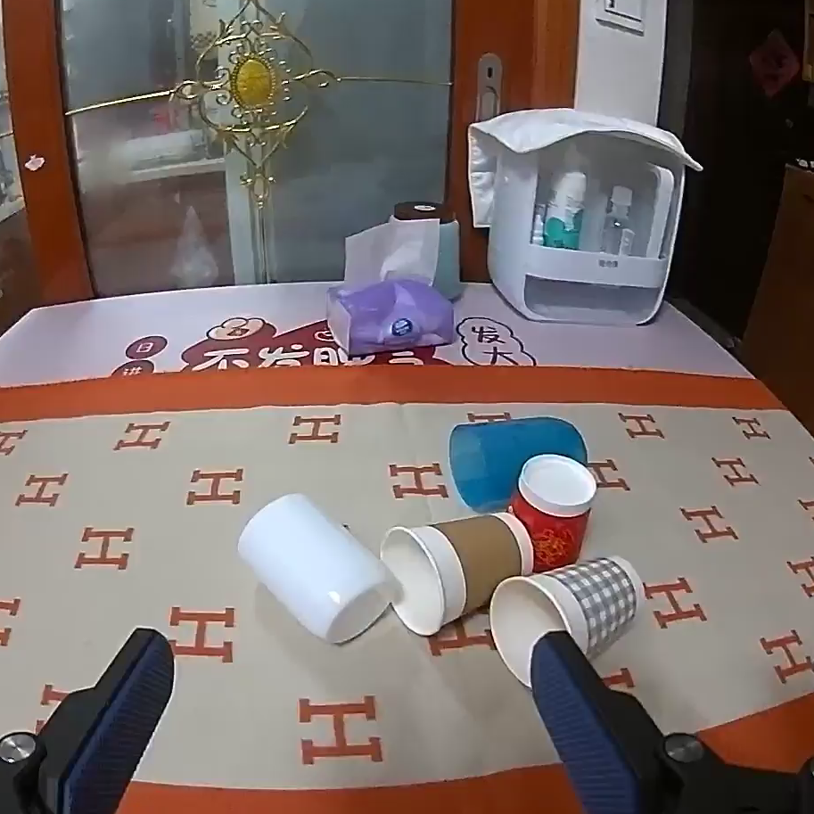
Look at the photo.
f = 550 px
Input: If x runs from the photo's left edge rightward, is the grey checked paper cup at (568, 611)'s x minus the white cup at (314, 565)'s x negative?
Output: no
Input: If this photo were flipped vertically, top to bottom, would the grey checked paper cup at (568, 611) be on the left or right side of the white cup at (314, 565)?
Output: right
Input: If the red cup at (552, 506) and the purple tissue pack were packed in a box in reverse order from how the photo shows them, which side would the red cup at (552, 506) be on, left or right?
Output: left
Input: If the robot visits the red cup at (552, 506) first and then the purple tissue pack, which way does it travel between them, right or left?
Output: left
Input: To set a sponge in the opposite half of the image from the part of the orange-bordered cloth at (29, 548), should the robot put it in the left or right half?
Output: right
